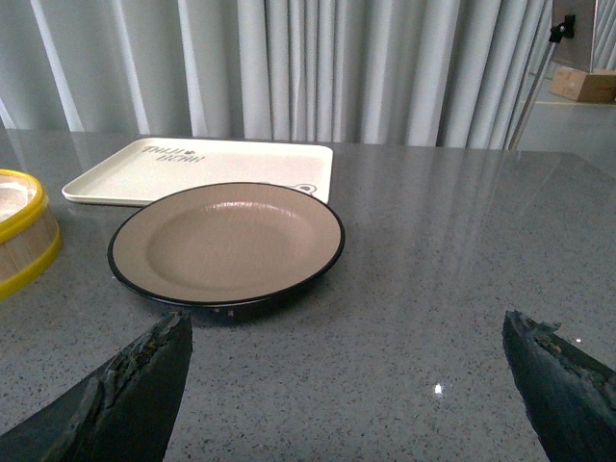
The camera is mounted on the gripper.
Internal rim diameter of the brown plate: 20 centimeters
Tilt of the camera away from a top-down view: 60 deg
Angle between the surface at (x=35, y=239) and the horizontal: 87 deg
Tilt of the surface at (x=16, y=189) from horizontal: 55 deg
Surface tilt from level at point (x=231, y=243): 2 deg
